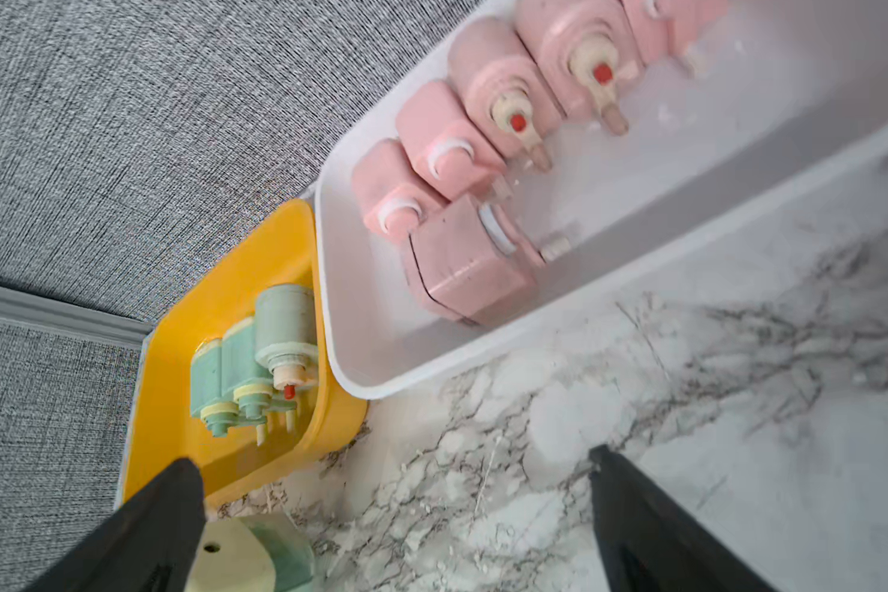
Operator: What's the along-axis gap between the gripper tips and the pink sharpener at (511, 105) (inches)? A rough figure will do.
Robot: 9 inches.
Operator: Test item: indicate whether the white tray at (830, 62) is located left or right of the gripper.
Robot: Looks like right.
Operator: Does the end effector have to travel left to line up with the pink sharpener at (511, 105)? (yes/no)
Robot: no
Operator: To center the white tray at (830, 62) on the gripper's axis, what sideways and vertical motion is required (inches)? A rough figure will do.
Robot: The gripper should go 10 inches to the right and 3 inches up.
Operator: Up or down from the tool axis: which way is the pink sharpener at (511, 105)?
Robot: Go up.
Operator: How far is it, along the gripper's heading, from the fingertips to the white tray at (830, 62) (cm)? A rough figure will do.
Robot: 19 centimetres in the pointing direction.
